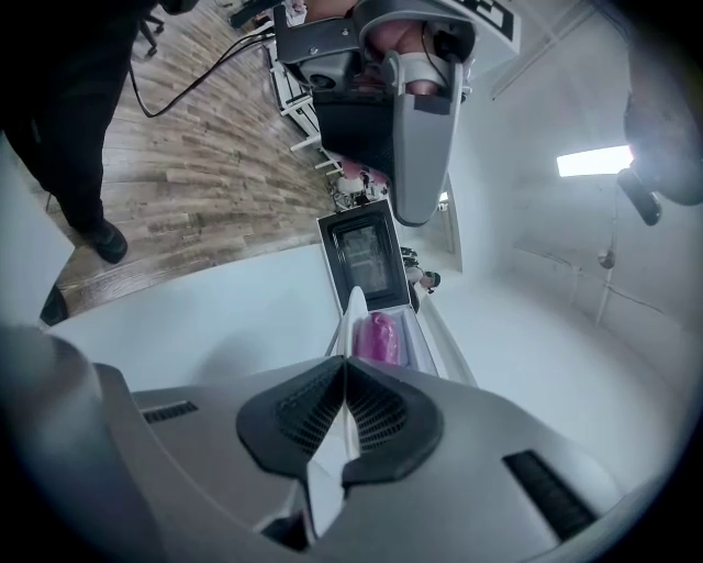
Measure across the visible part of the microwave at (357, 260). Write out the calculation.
Actual size: about 24.1 cm
Opposite edges: (329, 267), (400, 251)
Apparent size = sqrt((400 - 329)^2 + (267 - 251)^2) = 73 px
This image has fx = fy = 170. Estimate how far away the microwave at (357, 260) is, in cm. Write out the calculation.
Depth = focal length * actual size / apparent size = 170 * 24.1 / 73 = 56.1 cm
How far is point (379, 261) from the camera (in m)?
0.54
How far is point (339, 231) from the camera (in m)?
0.54
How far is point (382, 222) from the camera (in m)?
0.50
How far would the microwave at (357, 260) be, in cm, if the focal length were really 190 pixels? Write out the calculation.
Depth = focal length * actual size / apparent size = 190 * 24.1 / 73 = 62.7 cm
